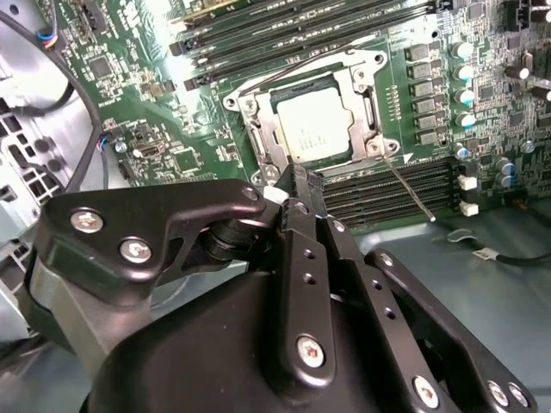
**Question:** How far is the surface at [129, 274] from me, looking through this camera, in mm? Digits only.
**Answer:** 65

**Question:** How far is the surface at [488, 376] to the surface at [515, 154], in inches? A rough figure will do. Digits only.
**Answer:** 7

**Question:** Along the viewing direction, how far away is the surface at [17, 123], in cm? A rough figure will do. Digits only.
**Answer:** 24

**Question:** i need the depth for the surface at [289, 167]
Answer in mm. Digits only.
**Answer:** 162

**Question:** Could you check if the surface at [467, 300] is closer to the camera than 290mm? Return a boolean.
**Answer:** true

